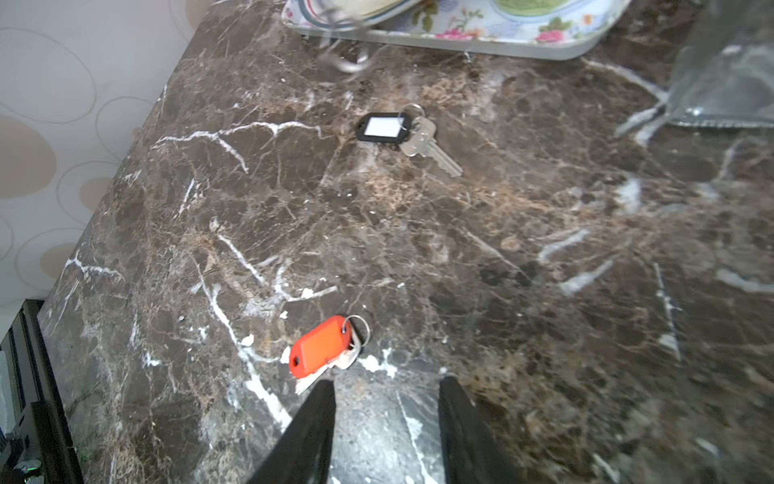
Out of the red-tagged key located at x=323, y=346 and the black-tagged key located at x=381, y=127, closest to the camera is the red-tagged key.
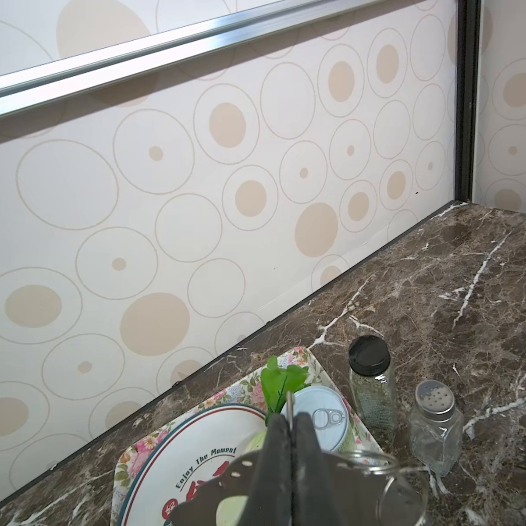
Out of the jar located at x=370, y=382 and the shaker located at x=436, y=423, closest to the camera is the shaker.
